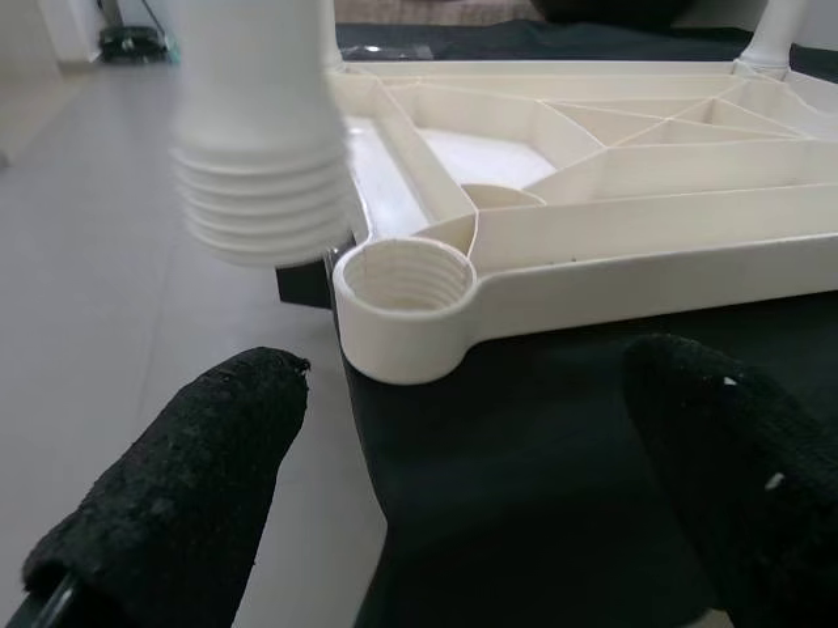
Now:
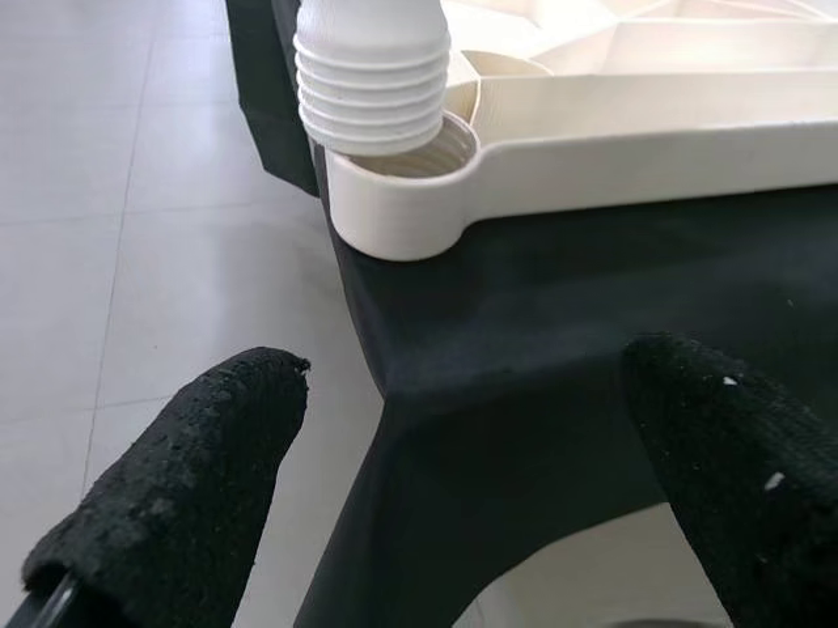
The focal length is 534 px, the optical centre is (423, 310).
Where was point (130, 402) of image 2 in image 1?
hidden
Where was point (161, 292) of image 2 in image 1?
hidden
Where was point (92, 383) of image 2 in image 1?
hidden
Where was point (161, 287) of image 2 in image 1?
hidden
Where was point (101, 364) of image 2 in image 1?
hidden
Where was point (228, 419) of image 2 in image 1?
on the gripper
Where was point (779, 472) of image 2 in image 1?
on the gripper
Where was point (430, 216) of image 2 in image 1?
[430, 344]
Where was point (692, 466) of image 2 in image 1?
on the gripper
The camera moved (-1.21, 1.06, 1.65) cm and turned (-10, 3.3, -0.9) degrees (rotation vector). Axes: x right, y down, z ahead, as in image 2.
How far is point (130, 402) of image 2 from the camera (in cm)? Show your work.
Match in image 1: hidden, so can't triangulate
Depth ~ 78.1 cm
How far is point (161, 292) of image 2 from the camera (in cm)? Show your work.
Match in image 1: hidden, so can't triangulate
Depth ~ 89.0 cm
